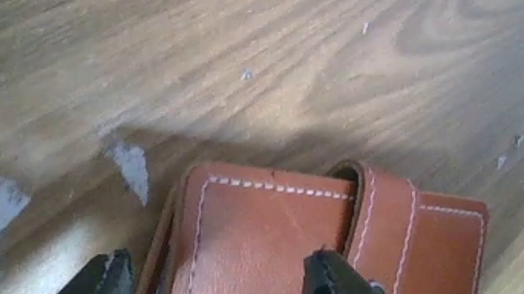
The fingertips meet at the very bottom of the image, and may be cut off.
From the fingertips, the distance to the brown cover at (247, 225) comes to 2 centimeters.
